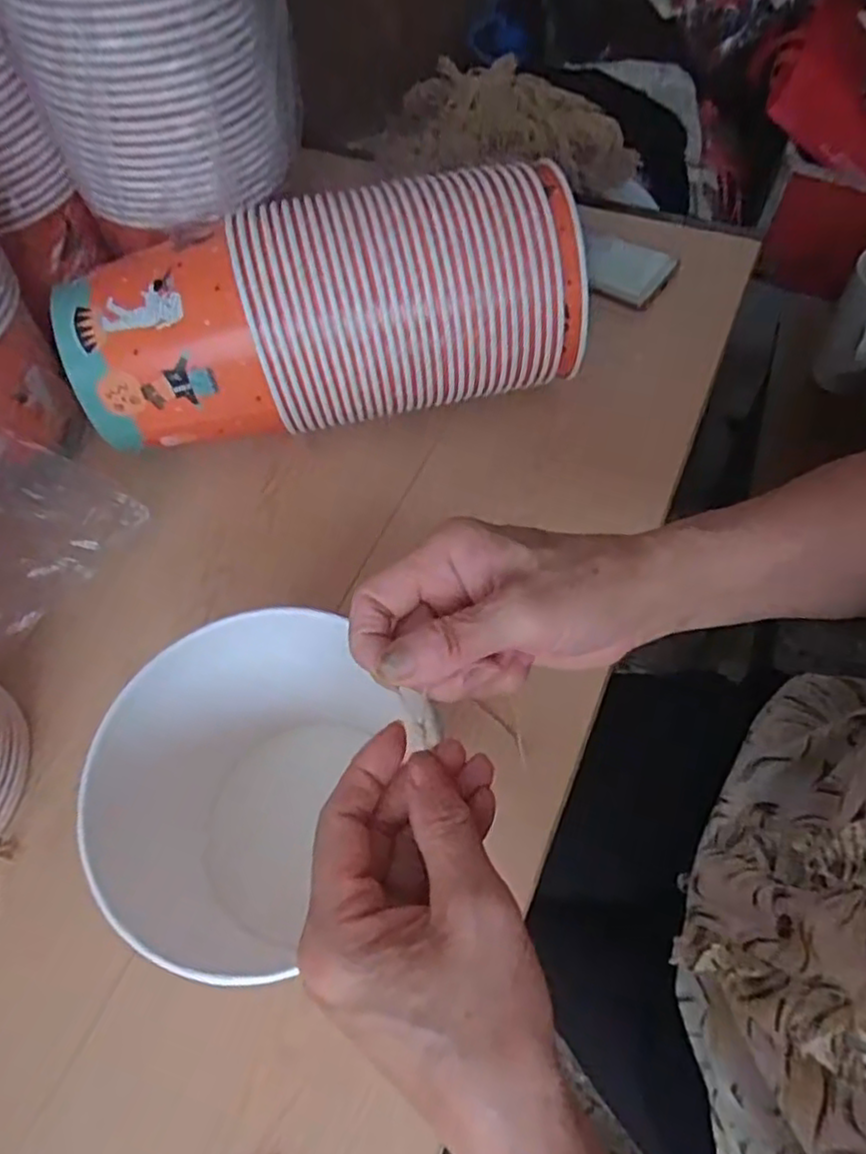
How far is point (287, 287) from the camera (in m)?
0.46
